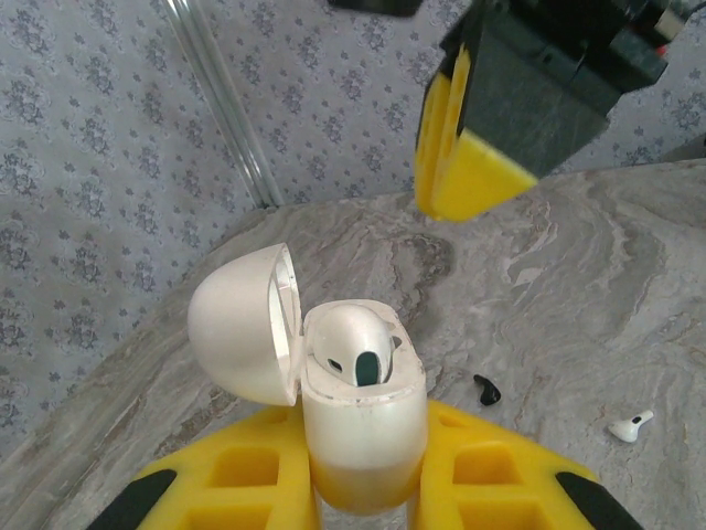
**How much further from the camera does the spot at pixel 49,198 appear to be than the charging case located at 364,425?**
0.466 m.

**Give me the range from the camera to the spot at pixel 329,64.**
0.695 m.

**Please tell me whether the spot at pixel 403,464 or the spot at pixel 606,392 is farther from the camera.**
The spot at pixel 606,392.

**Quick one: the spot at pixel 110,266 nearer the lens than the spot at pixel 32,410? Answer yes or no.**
No.

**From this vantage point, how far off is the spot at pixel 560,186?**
0.571 m.

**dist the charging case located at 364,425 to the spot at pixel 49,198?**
0.611 m.

